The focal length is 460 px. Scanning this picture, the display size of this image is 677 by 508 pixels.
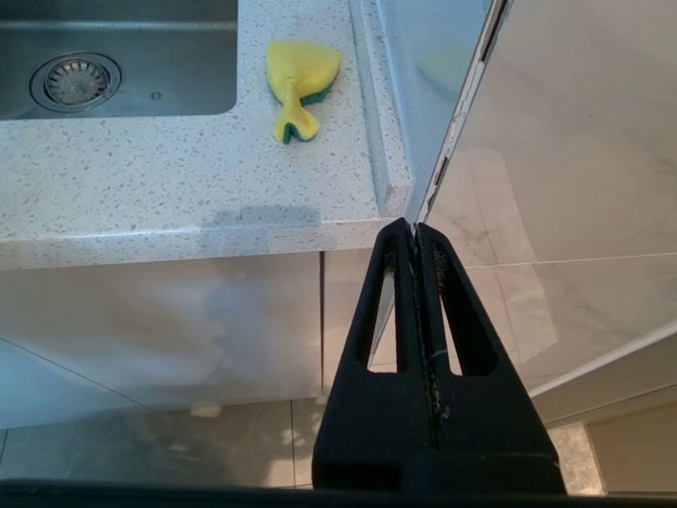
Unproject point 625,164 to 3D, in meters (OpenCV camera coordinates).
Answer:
(0.163, -0.050, 0.246)

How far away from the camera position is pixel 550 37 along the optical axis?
0.17 meters

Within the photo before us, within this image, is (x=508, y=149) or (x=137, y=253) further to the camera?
(x=137, y=253)

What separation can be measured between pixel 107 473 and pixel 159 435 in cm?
12.7

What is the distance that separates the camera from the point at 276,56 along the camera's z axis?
0.35 meters

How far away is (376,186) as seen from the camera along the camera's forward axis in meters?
0.32

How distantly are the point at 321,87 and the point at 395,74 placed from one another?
64 millimetres

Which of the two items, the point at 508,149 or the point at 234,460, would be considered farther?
the point at 234,460

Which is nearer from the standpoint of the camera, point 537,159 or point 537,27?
point 537,27

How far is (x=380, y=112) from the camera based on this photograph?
30.9 centimetres

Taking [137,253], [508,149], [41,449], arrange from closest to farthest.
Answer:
[508,149] → [137,253] → [41,449]

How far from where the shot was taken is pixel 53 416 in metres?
1.01

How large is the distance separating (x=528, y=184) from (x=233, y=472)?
106.2 centimetres

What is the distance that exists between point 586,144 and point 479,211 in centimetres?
7.3

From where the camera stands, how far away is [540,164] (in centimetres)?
24.2

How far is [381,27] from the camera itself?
1.109 feet

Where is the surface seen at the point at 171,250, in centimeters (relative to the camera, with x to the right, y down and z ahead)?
(-11.2, -0.2, 32.0)

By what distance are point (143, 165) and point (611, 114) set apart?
0.29 m

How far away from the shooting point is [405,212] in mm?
314

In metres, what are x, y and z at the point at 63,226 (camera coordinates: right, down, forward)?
(-0.175, -0.017, 0.305)

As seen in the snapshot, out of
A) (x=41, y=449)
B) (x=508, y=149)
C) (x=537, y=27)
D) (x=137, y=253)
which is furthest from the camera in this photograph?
(x=41, y=449)

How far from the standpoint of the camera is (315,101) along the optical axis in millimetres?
357

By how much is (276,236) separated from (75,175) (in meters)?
0.14
